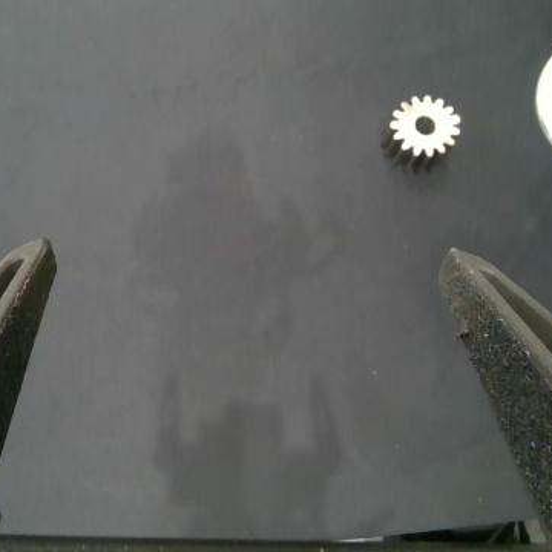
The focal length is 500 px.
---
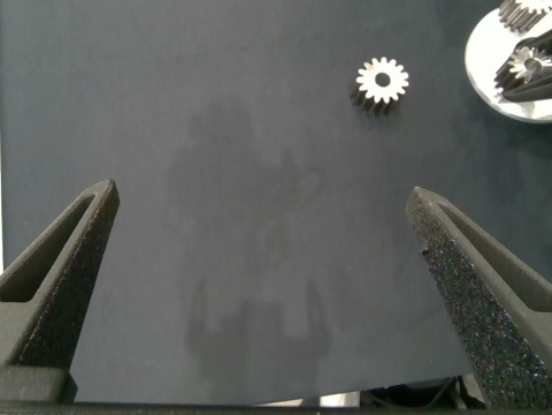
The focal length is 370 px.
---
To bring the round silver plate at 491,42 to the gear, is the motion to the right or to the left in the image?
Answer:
Left.
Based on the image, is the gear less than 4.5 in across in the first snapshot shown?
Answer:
Yes.
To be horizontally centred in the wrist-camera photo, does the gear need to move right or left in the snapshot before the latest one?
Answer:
Left.
